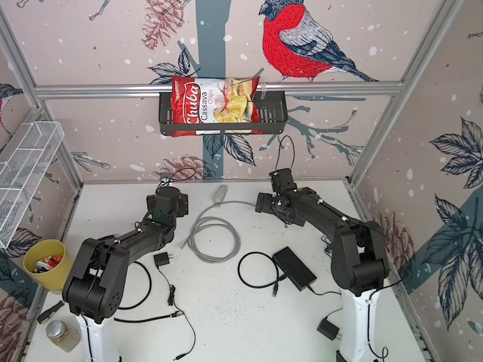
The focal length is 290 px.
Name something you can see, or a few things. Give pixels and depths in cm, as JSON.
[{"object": "grey coiled ethernet cable", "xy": [198, 222], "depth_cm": 108.3}, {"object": "black coiled short cable", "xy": [275, 285], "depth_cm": 93.0}, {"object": "grey USB adapter", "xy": [220, 194], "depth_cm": 114.9}]
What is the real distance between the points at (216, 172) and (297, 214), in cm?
55.4
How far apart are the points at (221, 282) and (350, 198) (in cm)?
66.2
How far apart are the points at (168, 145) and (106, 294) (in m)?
0.76
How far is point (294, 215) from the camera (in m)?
0.77
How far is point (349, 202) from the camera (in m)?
1.17
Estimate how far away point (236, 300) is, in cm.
90.1
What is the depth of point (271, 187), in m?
0.88
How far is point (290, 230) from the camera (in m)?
1.09
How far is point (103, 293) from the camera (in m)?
0.51
